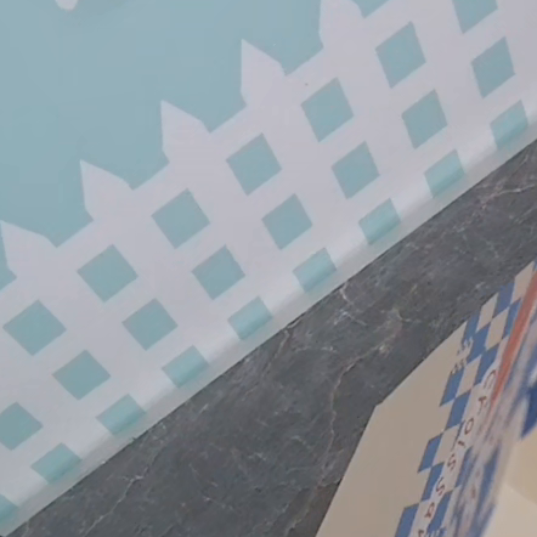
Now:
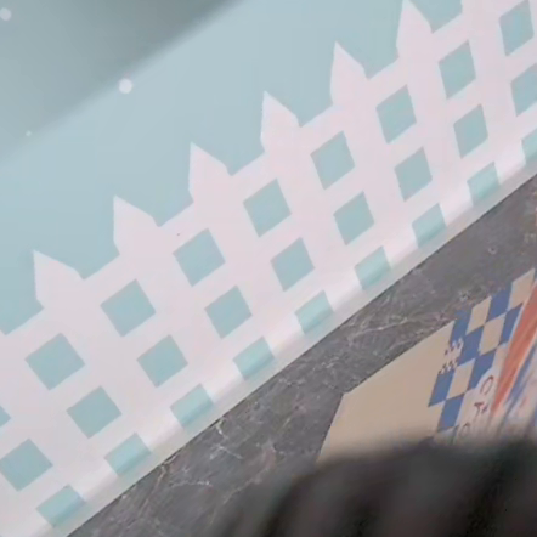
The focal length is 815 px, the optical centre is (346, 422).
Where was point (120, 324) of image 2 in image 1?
[246, 182]
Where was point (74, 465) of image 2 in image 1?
[198, 327]
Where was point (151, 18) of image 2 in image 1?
out of view
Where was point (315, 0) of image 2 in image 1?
out of view
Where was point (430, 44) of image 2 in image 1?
out of view
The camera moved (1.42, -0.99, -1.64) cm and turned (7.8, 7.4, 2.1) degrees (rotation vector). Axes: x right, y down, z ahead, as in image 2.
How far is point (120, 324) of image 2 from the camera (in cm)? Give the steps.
Same point in image 1: (246, 182)
Lens distortion: small, but non-square pixels can throw off triangulation
Depth by eye ≈ 56.7 cm
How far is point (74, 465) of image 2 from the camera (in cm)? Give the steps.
Same point in image 1: (198, 327)
Lens distortion: small, but non-square pixels can throw off triangulation
Depth by eye ≈ 60.1 cm
